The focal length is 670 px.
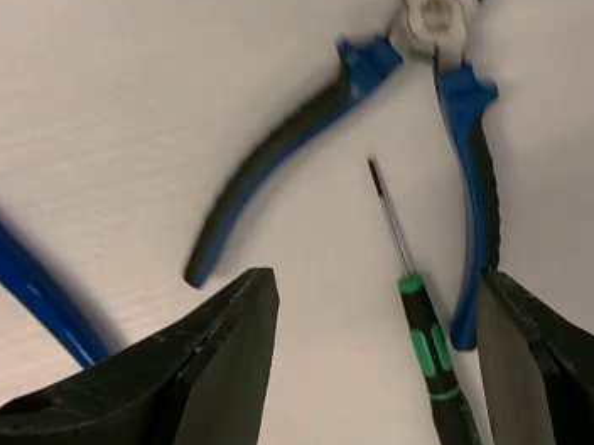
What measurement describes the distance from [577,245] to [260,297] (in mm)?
162

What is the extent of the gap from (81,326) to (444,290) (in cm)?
13.7

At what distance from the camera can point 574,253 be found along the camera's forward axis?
0.818 ft

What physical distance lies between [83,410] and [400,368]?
0.680 ft

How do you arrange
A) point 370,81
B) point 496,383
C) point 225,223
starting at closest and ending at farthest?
point 496,383 < point 370,81 < point 225,223

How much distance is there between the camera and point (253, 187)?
0.234 metres

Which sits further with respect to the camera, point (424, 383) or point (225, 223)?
point (424, 383)

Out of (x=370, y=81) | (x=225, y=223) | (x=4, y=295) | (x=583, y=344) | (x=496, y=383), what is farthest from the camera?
(x=4, y=295)

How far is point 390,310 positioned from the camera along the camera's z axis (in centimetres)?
25.9

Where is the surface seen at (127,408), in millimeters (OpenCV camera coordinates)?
(-18, 20, 75)

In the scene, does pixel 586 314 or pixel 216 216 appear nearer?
pixel 216 216

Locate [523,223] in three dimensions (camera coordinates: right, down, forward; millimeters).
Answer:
(86, 0, 246)

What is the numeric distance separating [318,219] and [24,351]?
4.85 inches

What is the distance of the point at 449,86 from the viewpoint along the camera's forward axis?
212 mm

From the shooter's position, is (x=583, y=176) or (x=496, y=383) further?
(x=583, y=176)

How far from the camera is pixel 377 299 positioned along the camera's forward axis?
257 millimetres

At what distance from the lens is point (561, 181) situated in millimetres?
239

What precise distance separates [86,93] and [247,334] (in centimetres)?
14.1

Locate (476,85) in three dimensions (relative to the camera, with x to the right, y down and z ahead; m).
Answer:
(0.059, -0.045, 0.211)

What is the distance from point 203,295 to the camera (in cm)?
25.8

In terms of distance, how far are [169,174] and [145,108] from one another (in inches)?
0.96

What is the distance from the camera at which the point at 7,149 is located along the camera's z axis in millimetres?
239

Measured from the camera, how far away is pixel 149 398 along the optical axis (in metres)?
0.080
